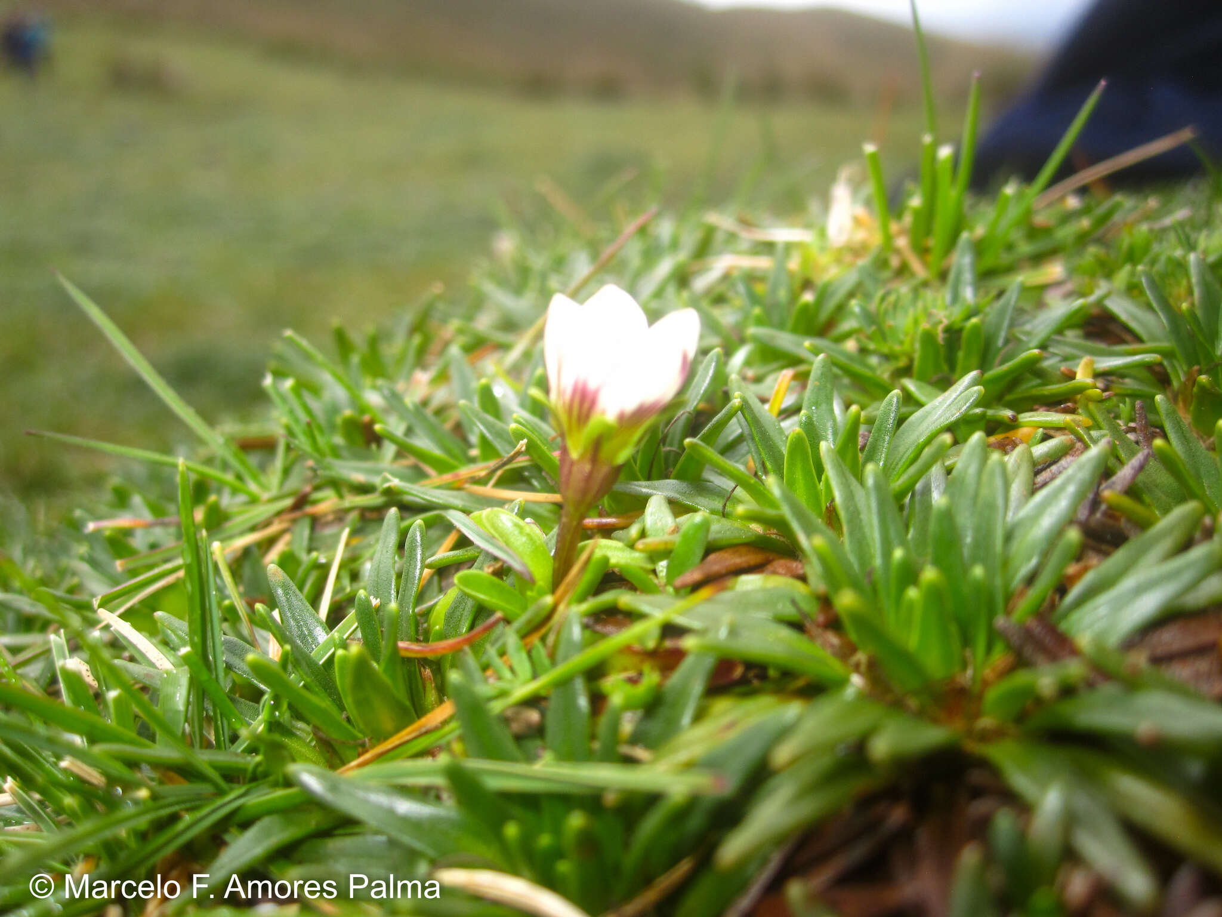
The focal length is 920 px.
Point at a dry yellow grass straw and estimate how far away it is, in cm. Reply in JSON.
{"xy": [1116, 164], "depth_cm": 15.6}
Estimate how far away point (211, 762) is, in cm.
8.6
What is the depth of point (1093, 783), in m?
0.065
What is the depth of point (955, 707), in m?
0.071
